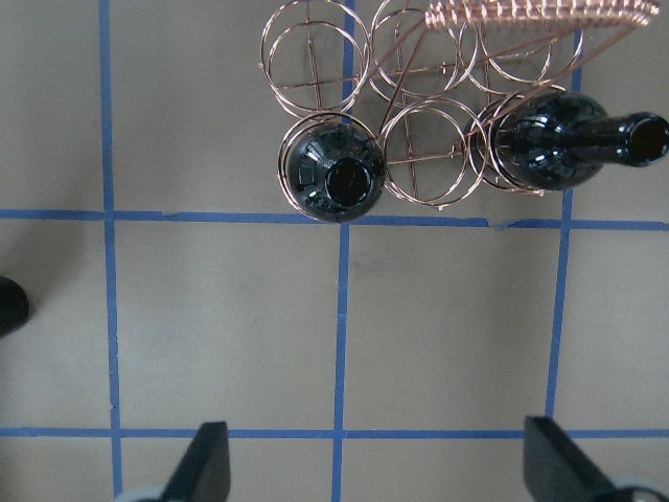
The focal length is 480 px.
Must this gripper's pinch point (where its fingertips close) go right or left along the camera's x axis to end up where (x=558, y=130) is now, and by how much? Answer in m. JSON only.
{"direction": "right", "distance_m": 0.138}

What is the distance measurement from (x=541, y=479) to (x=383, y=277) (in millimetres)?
384

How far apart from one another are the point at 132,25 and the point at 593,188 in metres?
0.50

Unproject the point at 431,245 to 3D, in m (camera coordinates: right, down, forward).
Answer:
(0.096, -0.003, 0.512)

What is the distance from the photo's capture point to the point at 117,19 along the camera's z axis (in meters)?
0.47

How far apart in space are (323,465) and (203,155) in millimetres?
363

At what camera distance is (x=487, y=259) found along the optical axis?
20.35 inches

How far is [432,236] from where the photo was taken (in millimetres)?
511

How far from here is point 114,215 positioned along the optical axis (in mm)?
496

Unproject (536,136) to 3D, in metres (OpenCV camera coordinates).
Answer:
(0.139, -0.079, 0.343)

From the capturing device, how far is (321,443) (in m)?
0.54

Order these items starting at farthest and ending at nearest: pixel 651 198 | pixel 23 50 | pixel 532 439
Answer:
pixel 651 198 → pixel 23 50 → pixel 532 439

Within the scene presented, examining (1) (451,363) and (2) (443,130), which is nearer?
(2) (443,130)

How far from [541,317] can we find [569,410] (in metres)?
0.12

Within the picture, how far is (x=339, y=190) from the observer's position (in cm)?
25.1

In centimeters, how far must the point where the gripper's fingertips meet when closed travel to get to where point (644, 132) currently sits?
21.5

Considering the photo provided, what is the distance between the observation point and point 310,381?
0.53m

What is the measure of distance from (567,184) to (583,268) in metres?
0.21

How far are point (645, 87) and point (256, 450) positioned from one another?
56.8cm

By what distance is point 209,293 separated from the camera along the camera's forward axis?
0.51 metres

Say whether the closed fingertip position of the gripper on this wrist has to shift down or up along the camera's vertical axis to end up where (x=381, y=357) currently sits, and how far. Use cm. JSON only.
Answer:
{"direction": "down", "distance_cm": 5.9}

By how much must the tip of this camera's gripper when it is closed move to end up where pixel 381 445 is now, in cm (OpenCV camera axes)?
(3.4, 16.0, 38.0)

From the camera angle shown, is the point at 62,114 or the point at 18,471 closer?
the point at 62,114

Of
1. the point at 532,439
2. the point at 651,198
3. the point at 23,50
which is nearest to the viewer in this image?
the point at 532,439

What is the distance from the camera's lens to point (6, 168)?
1.595 feet

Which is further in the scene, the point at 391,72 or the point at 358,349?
the point at 358,349

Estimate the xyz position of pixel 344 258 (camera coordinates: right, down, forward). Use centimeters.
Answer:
(0.4, 1.2, 51.1)
